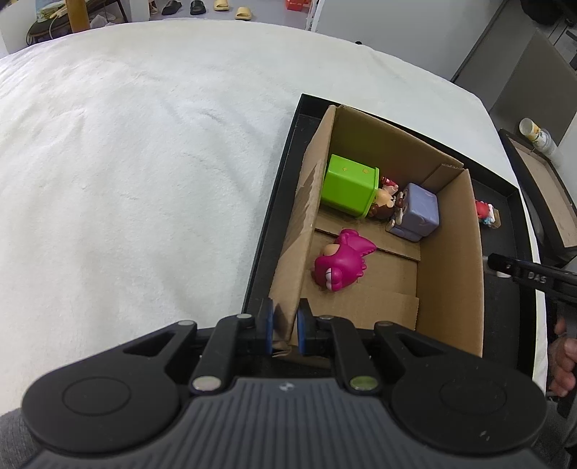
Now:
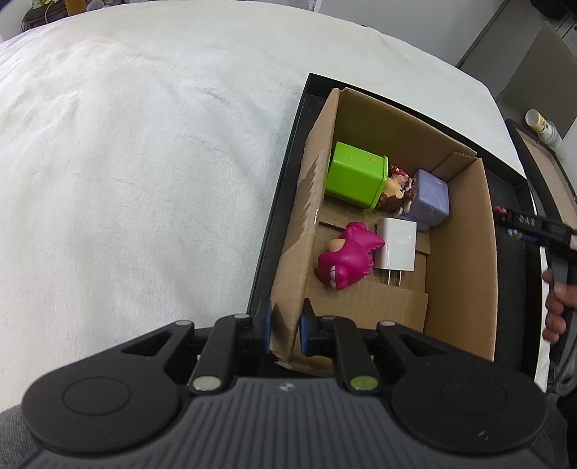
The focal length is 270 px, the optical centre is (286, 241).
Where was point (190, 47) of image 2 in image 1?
[191, 67]
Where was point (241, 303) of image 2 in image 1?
[236, 310]
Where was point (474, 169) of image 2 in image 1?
[461, 179]
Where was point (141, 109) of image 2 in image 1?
[145, 128]
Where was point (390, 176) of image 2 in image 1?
[381, 186]
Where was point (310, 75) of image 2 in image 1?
[303, 95]
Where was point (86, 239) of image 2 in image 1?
[92, 248]
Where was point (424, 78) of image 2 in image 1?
[416, 93]
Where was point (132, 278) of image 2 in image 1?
[136, 286]
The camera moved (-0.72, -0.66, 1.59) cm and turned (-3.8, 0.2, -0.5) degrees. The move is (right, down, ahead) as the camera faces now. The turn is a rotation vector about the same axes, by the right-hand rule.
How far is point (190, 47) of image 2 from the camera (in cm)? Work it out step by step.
Match in image 1: (191, 67)
Lens distortion: too large to triangulate
Depth by eye: about 32.5 cm
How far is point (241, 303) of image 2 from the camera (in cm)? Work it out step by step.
Match in image 1: (236, 310)
Lens distortion: small
With the camera's turn undone = (236, 310) rotated by (3.8, -0.2, 0.5) degrees = (235, 291)
Shift in y = 291 - 303 = -12 px
Pixels from centre = 291 - 241 = 50 px
Depth = (focal length * move down - pixels from centre * move ahead) / shift = (270 * (-0.66) - 50 * 1.59) / (-12) = (-178.2 - 79.5) / (-12) = -257.7 / (-12) = 21.5 cm
